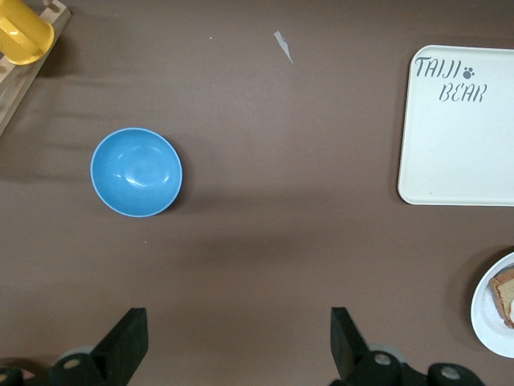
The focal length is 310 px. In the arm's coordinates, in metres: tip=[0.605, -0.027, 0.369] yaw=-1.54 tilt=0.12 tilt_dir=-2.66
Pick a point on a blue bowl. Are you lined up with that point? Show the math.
Blue bowl: at (136, 168)
Going straight down, the gripper lands at: (241, 189)
Offset right in the picture ≈ -0.168 m
Offset up in the picture ≈ 0.043 m
Picture right, in the arm's axes = (cos(yaw), sin(yaw)) = (cos(-1.54), sin(-1.54)) = (0.031, -1.000)
Picture up, in the arm's axes = (-sin(yaw), cos(yaw)) = (1.000, 0.031)
Move = offset right · picture right + offset up · picture up = -0.168 · (0.031, -1.000) + 0.043 · (1.000, 0.031) = (0.038, 0.169) m
Goal = tip + move = (0.605, -0.027) + (0.038, 0.169) = (0.643, 0.142) m
Length of the move = √(0.038² + 0.169²) = 0.173 m
Lined up (within 0.02 m)? 0.173 ≥ 0.02, so no
